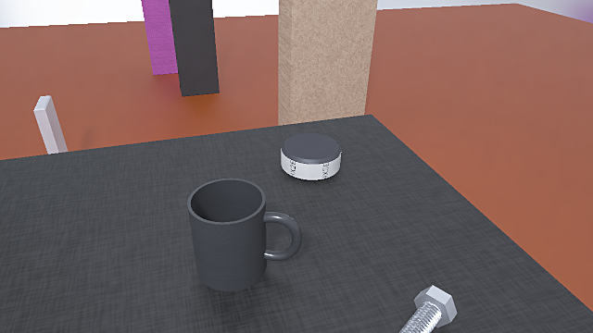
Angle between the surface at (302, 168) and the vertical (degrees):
0 degrees
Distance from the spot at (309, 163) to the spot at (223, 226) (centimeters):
22 cm
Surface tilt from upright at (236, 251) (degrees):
0 degrees
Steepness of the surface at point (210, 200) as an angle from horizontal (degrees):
90 degrees
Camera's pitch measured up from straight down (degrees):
58 degrees
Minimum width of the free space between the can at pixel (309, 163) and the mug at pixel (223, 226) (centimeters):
14 cm
